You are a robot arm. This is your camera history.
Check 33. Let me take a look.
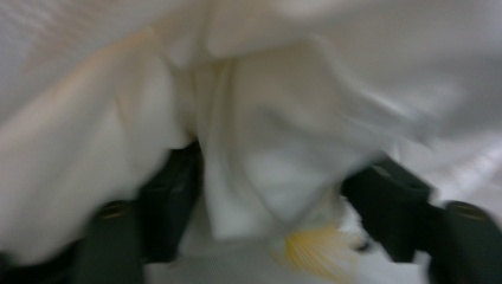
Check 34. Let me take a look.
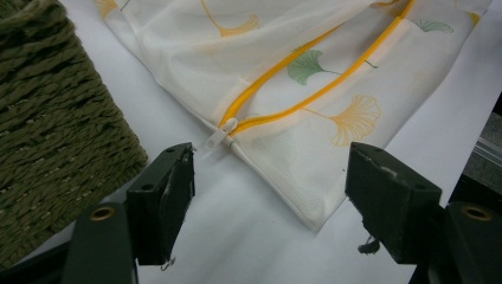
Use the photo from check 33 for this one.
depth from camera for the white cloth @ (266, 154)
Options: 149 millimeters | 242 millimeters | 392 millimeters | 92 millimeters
92 millimeters
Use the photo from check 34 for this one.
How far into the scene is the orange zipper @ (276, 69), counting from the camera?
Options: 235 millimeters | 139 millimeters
235 millimeters
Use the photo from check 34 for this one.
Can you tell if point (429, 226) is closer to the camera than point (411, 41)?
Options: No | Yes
Yes
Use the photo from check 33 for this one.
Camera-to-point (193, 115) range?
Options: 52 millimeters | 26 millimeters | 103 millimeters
103 millimeters
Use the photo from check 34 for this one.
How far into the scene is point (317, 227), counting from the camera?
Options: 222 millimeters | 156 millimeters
156 millimeters
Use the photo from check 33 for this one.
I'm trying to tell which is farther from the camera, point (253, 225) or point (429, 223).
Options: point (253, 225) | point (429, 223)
point (253, 225)
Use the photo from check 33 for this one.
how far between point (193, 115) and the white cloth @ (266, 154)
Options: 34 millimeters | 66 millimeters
34 millimeters
